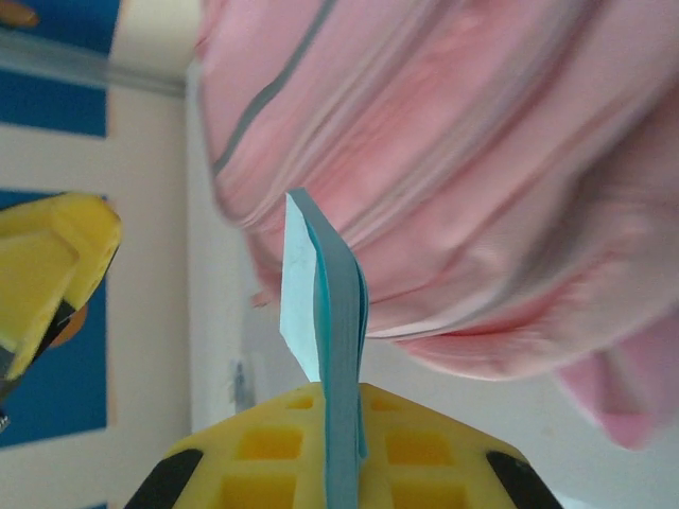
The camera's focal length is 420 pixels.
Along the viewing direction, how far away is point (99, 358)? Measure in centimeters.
72.3
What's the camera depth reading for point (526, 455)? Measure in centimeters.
20.9
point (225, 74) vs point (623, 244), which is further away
point (225, 74)
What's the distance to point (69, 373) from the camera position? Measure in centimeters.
69.8
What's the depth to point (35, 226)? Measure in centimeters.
18.0
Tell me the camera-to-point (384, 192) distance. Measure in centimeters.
16.8
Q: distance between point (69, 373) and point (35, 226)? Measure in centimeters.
64.7
